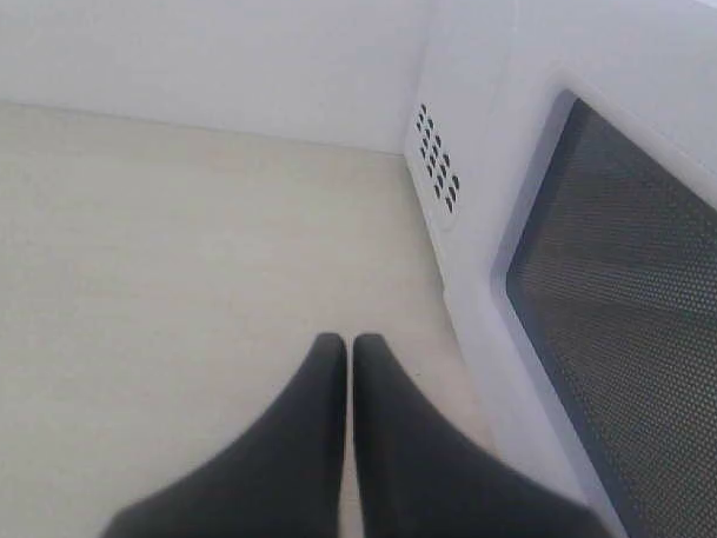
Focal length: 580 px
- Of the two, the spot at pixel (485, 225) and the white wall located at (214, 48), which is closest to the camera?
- the spot at pixel (485, 225)
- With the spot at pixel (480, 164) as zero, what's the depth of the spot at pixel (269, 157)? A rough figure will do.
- 0.22 m
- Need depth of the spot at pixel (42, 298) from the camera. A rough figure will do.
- 0.39 m
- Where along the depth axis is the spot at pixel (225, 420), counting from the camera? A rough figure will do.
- 0.33 m
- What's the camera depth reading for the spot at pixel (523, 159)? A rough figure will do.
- 0.35 m
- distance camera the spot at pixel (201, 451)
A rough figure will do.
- 0.31 m
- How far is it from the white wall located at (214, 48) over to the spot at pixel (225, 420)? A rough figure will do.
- 0.40 m
